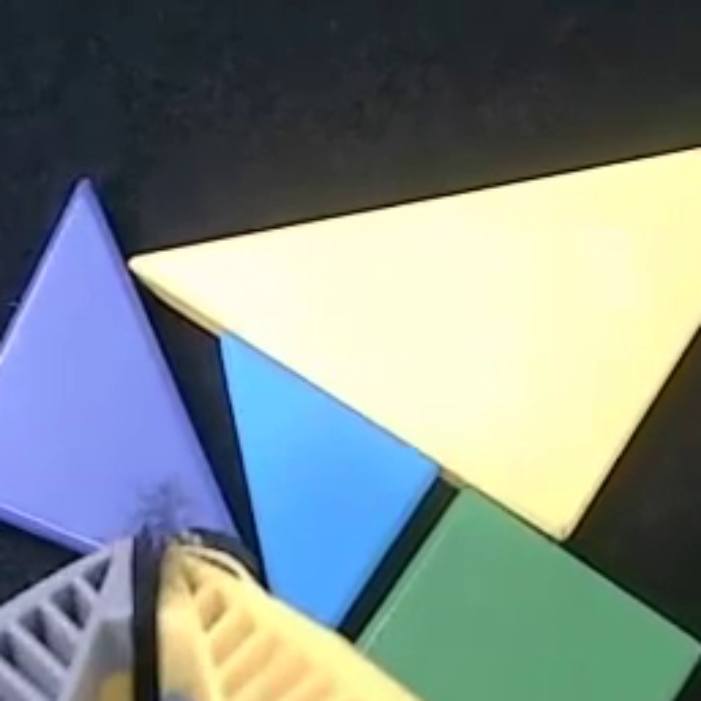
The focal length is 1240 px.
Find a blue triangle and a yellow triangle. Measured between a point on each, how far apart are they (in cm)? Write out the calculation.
Blue triangle: at (75, 445), depth ≈ 16.0 cm
Yellow triangle: at (505, 328), depth ≈ 16.4 cm
Difference in the image plane ≈ 5.8 cm
Depth difference = 16.4 − 16.0 = 0.4 cm
Distance = √(difference in the image plane² + depth difference²) = √(5.8² + 0.4²) = 5.8 cm
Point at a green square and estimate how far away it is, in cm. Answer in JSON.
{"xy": [555, 669], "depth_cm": 15.1}
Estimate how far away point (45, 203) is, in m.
0.186
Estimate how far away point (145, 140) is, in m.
0.188
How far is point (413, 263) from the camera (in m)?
0.166
